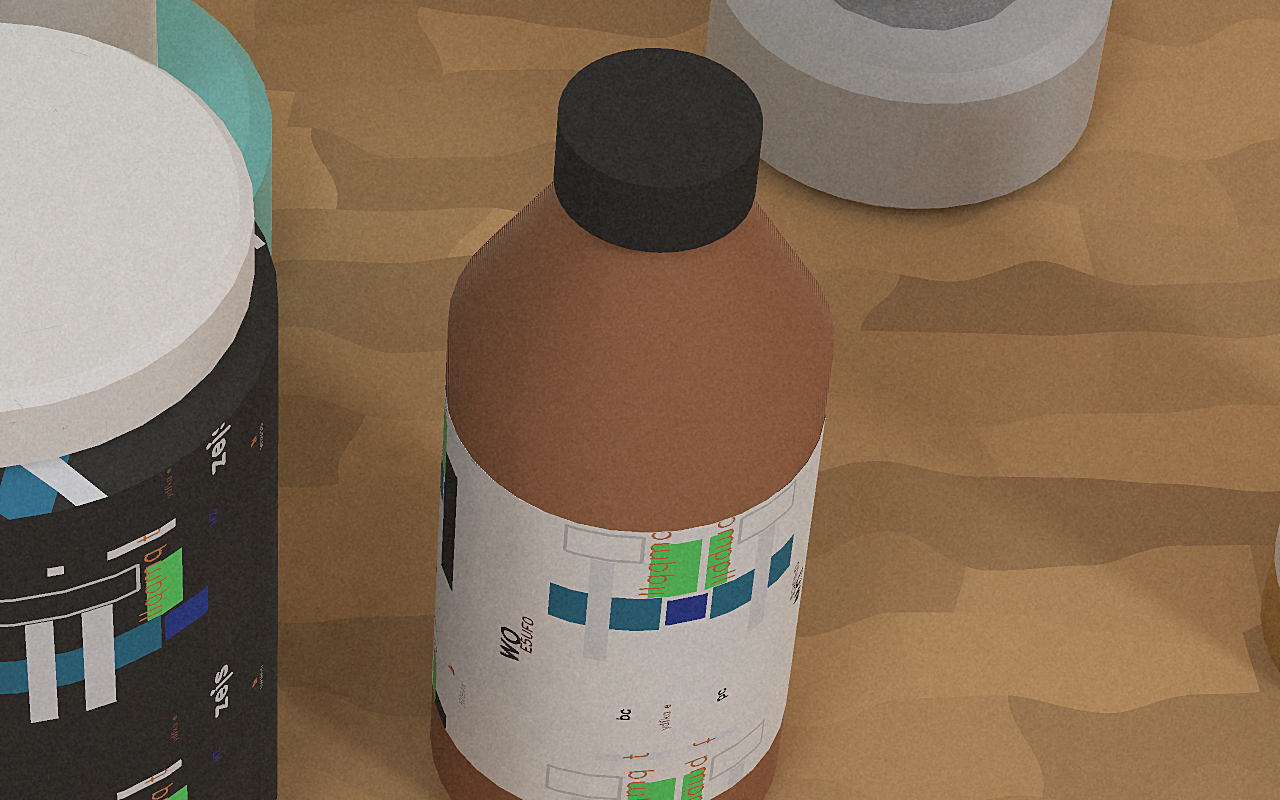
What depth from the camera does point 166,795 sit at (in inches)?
25.50

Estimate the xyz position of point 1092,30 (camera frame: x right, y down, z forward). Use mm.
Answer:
(86, -70, 807)

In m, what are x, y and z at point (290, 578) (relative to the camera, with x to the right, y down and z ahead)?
(-0.061, 0.031, 0.742)

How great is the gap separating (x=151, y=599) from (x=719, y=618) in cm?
9.5

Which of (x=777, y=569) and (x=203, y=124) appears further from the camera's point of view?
(x=777, y=569)

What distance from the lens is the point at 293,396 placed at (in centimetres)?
77.2

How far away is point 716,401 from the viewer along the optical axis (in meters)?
0.630

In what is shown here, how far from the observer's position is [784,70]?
0.799 m

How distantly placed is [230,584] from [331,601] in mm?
110

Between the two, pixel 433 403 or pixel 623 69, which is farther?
pixel 433 403

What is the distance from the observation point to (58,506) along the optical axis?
59.0 cm

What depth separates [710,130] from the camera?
618 mm

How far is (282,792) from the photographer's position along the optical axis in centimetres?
71.0

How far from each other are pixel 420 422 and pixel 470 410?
0.420 ft

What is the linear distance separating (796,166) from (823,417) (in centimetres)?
16.3

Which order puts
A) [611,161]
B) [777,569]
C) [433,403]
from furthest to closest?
[433,403]
[777,569]
[611,161]

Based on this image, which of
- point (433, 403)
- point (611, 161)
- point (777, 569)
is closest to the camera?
point (611, 161)

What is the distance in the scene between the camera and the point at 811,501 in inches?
26.28

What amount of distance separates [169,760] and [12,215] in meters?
0.092

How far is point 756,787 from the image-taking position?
27.84 inches

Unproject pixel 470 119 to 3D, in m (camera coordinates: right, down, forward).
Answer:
(-0.033, -0.054, 0.826)

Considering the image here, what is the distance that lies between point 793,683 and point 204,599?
5.62 inches
